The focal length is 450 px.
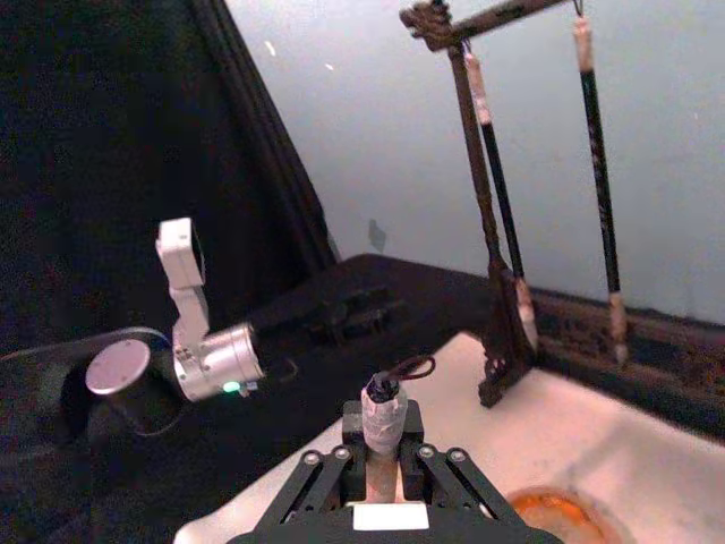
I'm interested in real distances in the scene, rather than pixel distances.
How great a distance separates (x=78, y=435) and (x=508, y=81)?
57.8cm

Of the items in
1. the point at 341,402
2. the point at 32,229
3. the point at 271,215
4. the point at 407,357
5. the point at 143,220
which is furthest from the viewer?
the point at 271,215

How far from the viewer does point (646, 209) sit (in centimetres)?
45.2

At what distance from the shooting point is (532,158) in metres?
0.53

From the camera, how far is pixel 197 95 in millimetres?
901

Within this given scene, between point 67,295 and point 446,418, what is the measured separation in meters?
0.72

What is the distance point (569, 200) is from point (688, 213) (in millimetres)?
122

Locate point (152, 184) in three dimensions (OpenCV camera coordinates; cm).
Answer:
(-40.6, -17.3, 86.9)

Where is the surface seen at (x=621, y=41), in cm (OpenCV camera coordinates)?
(23.4, -20.7, 39.5)

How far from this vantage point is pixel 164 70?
0.86 m

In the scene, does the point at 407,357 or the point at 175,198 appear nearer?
the point at 407,357

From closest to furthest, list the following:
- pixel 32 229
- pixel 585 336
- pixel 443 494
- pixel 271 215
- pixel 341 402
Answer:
pixel 443 494
pixel 585 336
pixel 341 402
pixel 32 229
pixel 271 215

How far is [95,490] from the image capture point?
0.56m

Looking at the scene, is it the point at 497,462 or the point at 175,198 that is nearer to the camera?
the point at 497,462

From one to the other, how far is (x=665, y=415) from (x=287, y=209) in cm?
81.3

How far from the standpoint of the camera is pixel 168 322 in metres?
0.91

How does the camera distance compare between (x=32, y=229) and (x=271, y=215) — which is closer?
(x=32, y=229)

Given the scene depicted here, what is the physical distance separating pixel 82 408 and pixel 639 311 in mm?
600

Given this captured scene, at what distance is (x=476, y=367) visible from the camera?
0.51m

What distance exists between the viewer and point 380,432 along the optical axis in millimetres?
138

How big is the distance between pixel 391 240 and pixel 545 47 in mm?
475

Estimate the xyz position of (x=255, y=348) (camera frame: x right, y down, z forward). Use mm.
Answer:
(-99, 72, 423)

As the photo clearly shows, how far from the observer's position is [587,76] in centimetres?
26.5
